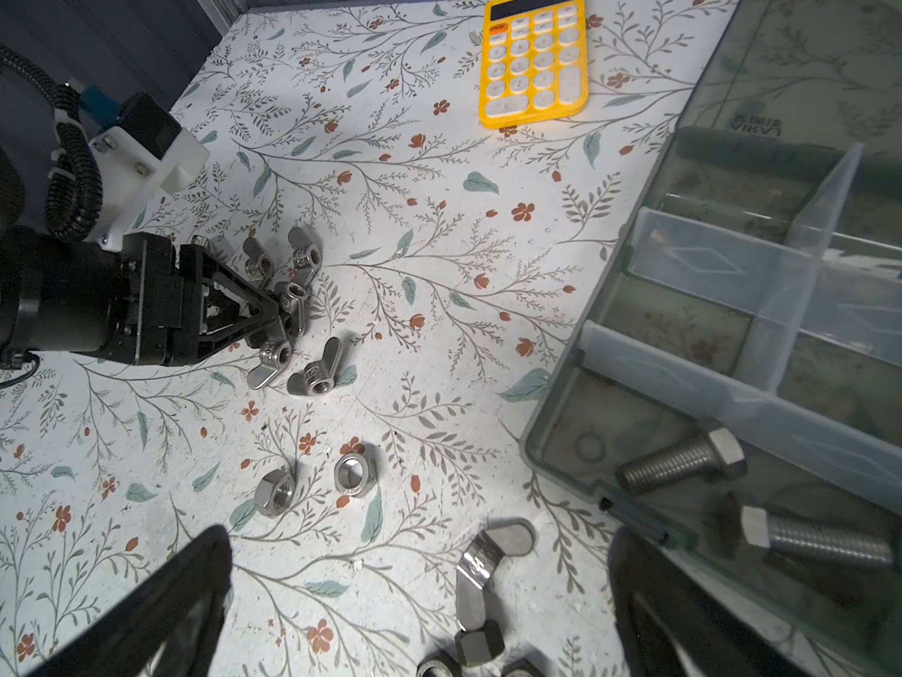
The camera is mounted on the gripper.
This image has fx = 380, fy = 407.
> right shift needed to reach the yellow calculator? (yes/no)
yes
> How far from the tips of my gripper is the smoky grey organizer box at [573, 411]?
The gap is 0.154 meters.
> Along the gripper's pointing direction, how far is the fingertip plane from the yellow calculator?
Roughly 0.314 meters.
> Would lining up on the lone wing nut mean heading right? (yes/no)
yes
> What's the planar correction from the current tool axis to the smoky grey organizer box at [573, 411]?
Go 0.091 meters right and 0.051 meters down.
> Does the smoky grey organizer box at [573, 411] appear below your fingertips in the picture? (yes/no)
No.
